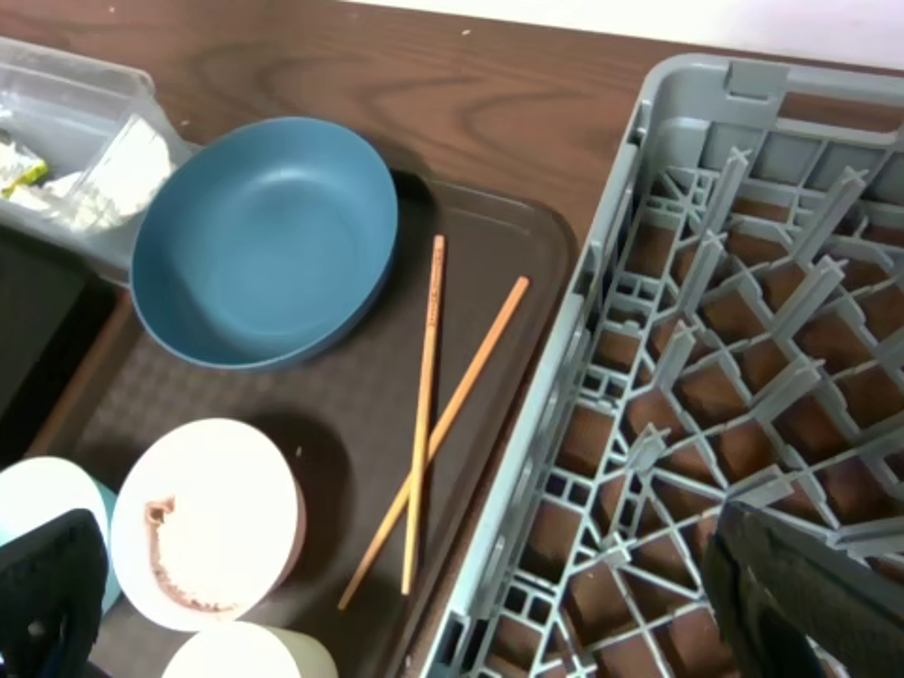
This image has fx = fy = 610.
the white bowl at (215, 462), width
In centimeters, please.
Approximately 12.1 centimeters.
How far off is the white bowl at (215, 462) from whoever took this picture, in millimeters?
Approximately 400 millimeters.
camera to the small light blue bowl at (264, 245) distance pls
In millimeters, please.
Approximately 480 millimeters.
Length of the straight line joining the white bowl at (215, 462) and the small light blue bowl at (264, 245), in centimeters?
Approximately 17.4 centimeters.
